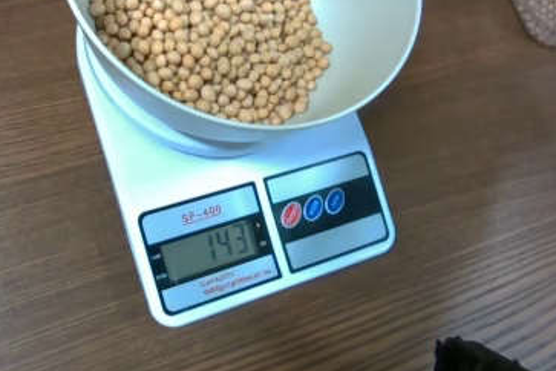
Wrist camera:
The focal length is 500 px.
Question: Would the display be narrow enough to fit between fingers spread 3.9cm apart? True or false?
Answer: true

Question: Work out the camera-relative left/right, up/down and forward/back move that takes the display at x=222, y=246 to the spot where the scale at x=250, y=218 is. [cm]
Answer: 1.5cm right, 1.5cm up, 0.5cm forward

